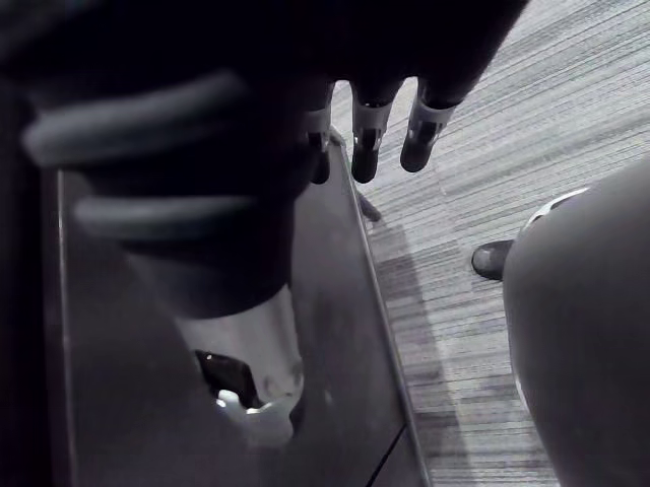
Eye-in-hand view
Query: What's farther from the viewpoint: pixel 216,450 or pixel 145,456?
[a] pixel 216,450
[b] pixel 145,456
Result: a
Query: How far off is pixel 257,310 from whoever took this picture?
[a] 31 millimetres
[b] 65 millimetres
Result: b
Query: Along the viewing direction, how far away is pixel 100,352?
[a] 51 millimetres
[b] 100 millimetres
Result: b
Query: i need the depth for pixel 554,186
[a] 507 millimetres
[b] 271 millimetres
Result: a
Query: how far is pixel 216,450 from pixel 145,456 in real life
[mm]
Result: 32 millimetres
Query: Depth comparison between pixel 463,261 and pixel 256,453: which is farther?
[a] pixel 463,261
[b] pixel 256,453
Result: a
